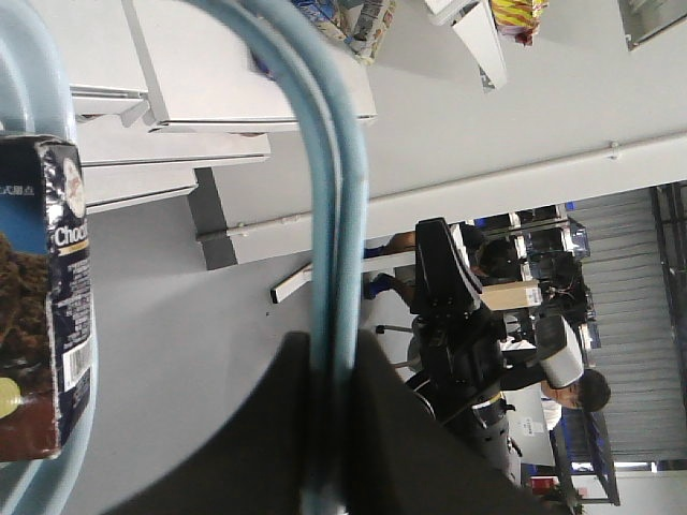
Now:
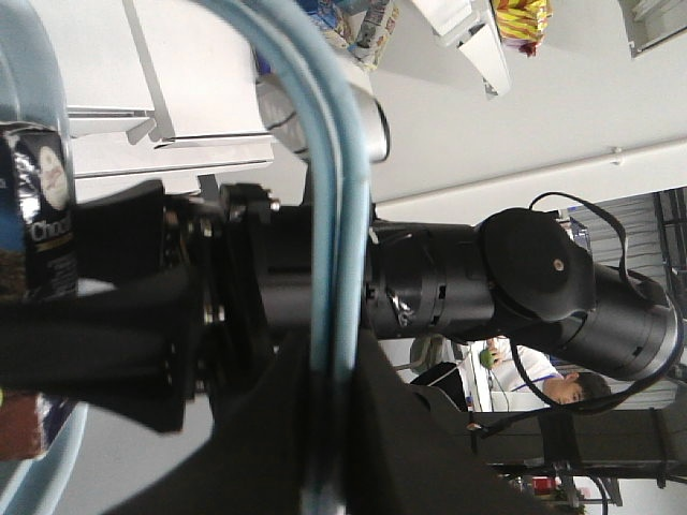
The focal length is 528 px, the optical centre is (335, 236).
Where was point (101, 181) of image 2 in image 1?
[96, 172]
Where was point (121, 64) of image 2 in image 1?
[114, 45]
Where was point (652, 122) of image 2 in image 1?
[648, 116]
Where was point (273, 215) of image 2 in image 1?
moved
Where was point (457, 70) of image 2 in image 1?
[455, 64]
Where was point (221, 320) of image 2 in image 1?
moved
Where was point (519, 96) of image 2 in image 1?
[516, 90]
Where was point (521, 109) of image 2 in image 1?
[518, 104]
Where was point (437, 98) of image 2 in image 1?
[434, 92]
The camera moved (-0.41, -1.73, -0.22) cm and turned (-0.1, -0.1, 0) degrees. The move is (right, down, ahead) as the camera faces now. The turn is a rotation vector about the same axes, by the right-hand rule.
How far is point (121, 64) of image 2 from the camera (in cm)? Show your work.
Same point in image 1: (114, 45)
Lens distortion: small
Without the rotation = (114, 45) rotated by (0.1, 0.1, 0) degrees = (115, 44)
Shift in y = 44 − 64 = -20 px
Pixels from centre = 44 − 236 = -192 px
Depth = (focal length × move down − pixels from centre × move ahead) / shift = (528 × (-1.73) − (-192) × (-0.22)) / (-20) = (-913.44 − 42.24) / (-20) = -955.68 / (-20) = 47.8 cm
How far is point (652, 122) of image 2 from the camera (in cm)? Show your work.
Same point in image 1: (648, 116)
Lens distortion: small
Without the rotation = (648, 116) rotated by (0.1, 0.1, 0) degrees = (649, 115)
Shift in y = 115 − 122 = -7 px, too small to triangulate
Depth by eye ≈ 126.8 cm
